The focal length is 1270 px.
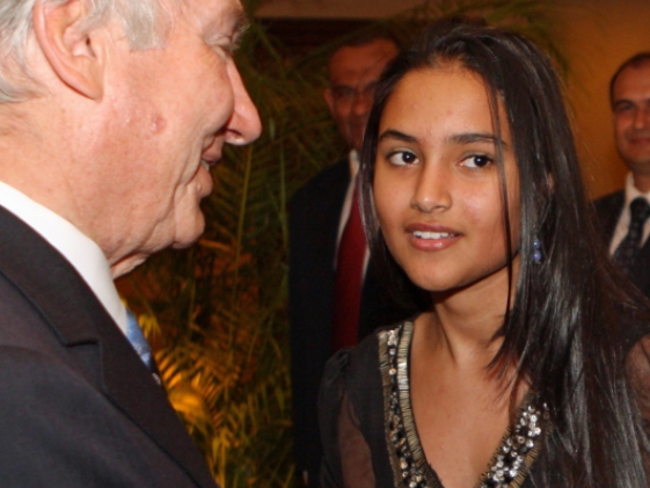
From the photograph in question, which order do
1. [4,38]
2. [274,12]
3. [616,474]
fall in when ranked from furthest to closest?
[274,12]
[616,474]
[4,38]

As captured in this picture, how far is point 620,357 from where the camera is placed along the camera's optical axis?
1.86m

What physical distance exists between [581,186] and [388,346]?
42 cm

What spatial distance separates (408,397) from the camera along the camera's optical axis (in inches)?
80.0

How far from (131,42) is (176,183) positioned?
0.13m

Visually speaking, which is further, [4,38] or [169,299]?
[169,299]

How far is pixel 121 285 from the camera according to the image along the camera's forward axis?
17.9 ft

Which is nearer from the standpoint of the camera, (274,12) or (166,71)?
(166,71)

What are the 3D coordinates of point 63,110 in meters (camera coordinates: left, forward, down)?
(0.22, 1.11, -0.11)

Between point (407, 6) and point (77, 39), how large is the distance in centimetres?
892

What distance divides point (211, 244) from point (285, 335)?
48 centimetres

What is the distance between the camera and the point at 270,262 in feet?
15.9

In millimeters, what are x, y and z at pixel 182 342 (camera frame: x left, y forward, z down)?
(504, 4586, 353)

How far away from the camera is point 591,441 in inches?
70.7

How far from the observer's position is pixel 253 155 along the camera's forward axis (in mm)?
4703

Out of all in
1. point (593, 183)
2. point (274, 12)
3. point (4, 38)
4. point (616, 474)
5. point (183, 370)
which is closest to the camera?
point (4, 38)

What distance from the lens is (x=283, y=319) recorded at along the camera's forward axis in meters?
4.87

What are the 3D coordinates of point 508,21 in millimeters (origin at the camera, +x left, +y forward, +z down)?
(-847, 5912, -1024)

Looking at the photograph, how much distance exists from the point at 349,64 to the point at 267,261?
2.73ft

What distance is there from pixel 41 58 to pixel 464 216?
0.96 meters

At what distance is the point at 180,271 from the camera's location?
4.60 m

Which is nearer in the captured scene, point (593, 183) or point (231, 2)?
point (231, 2)

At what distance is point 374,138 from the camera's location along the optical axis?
2185 mm
